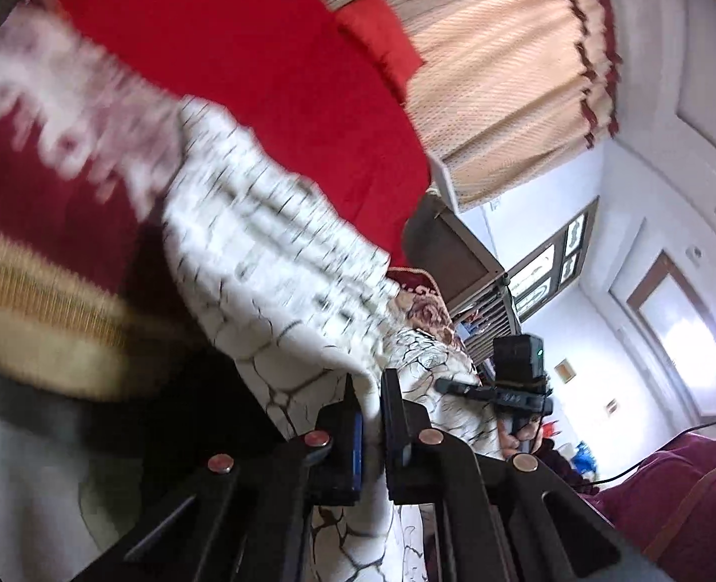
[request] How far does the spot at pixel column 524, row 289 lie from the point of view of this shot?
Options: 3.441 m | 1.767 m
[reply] 3.441 m
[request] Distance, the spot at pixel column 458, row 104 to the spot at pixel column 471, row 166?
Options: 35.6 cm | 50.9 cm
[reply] 35.6 cm
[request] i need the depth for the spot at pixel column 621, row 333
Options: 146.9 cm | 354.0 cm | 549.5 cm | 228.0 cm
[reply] 354.0 cm
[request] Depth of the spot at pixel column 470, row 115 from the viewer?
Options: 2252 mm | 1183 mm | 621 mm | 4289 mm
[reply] 1183 mm
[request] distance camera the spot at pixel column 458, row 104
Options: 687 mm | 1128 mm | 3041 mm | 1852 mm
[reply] 1128 mm
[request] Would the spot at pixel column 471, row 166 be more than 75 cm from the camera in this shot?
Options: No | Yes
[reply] Yes
